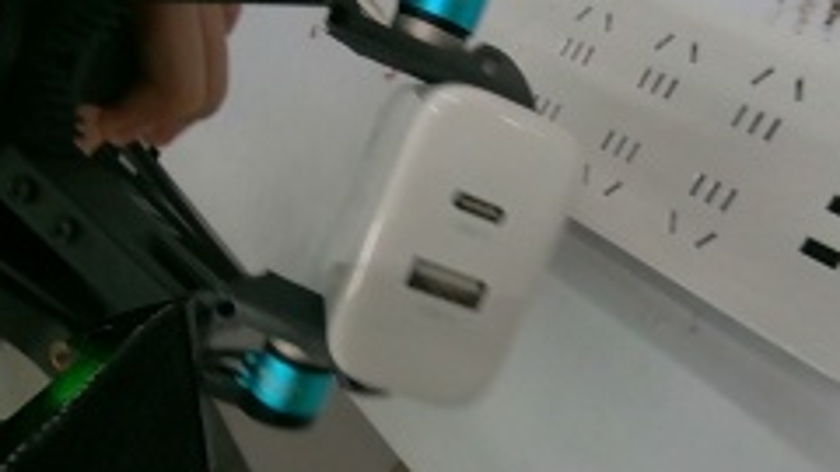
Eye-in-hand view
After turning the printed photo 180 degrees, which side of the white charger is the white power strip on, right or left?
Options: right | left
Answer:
left
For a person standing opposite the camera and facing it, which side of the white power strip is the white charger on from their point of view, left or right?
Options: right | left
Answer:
right
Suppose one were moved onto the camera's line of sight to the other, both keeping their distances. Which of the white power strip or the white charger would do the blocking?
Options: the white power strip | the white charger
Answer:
the white charger
